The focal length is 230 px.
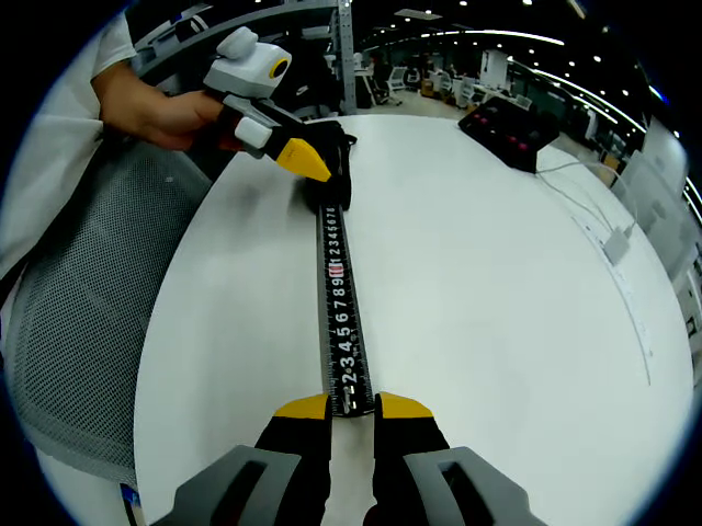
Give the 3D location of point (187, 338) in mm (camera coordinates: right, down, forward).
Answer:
(-138, 49, 151)

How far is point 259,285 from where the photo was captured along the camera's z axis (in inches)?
7.00

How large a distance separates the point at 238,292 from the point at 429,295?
15.1cm

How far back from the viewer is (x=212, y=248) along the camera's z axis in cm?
20.7

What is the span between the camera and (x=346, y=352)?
0.440ft

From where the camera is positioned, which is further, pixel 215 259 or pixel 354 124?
pixel 354 124

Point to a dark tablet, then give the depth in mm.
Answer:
[510, 134], 321 mm

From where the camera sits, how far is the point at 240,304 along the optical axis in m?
0.168

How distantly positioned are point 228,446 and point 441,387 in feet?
0.477

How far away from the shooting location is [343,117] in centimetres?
48.9

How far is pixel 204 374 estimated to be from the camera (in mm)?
135

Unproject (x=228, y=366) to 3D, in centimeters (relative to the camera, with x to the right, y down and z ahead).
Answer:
(-8.9, 6.3, 14.0)

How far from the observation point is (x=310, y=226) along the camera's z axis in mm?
215

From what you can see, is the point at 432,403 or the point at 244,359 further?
the point at 244,359

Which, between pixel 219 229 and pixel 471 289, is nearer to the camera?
pixel 471 289

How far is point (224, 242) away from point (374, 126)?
0.384 meters

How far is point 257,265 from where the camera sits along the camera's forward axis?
0.189 metres

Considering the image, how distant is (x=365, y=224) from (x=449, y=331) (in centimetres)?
12.2

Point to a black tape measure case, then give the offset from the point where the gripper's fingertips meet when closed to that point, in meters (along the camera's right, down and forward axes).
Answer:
[331,164], offset (-0.026, -0.173, 0.082)
